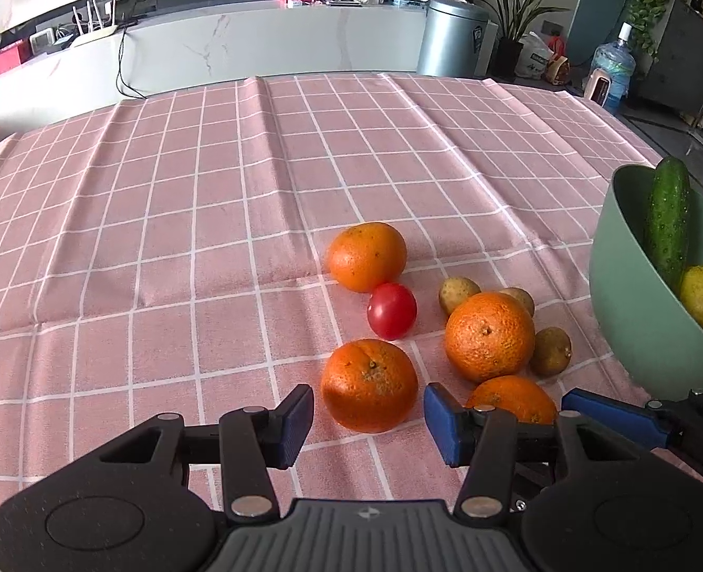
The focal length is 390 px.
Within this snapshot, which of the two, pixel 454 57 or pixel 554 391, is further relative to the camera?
pixel 454 57

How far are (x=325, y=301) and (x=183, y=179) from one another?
0.557 feet

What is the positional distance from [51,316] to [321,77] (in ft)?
1.35

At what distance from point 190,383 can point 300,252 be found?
0.10 meters

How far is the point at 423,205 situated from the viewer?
289 millimetres

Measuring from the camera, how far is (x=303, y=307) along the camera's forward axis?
219 mm

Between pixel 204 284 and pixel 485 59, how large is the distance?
1.94 m

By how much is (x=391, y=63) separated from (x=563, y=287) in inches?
64.30

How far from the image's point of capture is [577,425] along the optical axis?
8.2 cm

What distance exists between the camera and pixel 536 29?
1.78 m

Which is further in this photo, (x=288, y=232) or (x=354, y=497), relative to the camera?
(x=288, y=232)

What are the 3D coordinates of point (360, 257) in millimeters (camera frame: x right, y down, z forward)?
(5, -15, 207)

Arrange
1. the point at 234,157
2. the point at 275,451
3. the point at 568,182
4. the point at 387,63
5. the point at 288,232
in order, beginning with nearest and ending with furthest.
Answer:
1. the point at 275,451
2. the point at 288,232
3. the point at 234,157
4. the point at 568,182
5. the point at 387,63

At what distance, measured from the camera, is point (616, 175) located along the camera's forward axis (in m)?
0.21

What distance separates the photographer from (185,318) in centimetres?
20.6

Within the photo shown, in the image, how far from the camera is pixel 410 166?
325 mm

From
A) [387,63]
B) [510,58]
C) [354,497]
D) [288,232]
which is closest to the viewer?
[354,497]

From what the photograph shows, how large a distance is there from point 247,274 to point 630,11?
297.4 centimetres

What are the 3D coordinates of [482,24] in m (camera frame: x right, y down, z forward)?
(0.507, -1.051, 1.247)

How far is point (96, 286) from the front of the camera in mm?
215

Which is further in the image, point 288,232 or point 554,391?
point 288,232

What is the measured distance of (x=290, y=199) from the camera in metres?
0.28

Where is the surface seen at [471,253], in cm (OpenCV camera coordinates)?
(8.2, -2.3, 26.1)
